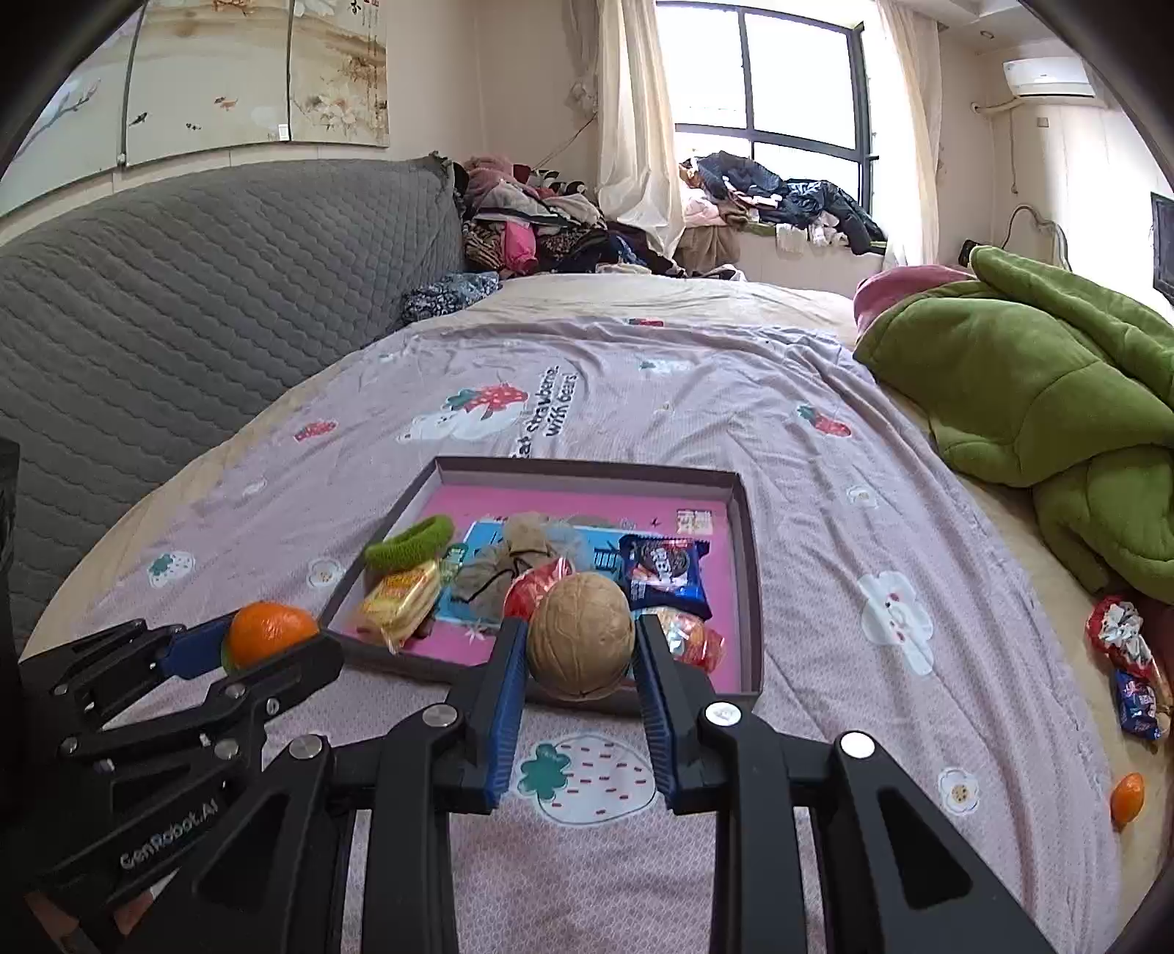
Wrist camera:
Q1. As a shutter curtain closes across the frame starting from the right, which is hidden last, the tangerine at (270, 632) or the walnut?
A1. the tangerine

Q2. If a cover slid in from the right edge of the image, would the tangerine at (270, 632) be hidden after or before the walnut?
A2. after

